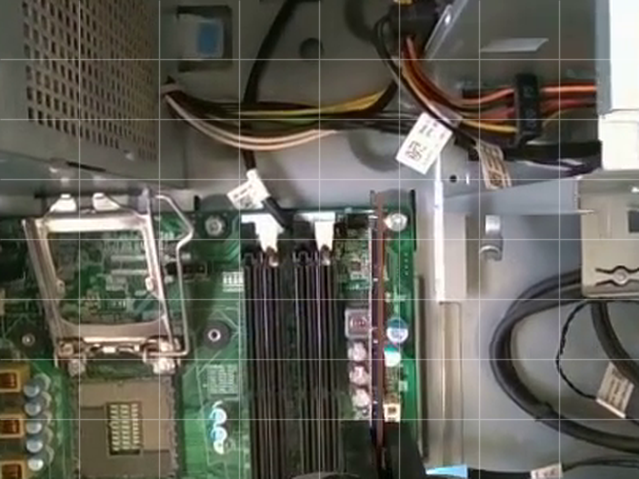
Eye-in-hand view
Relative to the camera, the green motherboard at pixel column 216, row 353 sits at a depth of 0.250 metres.
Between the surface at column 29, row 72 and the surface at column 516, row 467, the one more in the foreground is the surface at column 29, row 72.
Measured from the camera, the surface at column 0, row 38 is 0.115 metres away.
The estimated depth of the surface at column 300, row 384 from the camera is 0.244 metres.
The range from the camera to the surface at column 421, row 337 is 0.258 metres.
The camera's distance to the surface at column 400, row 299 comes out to 0.248 metres.
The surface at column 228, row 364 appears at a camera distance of 0.250 metres.
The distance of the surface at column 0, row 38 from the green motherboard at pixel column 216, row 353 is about 0.159 metres.
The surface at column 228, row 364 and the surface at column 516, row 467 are 0.130 metres apart.
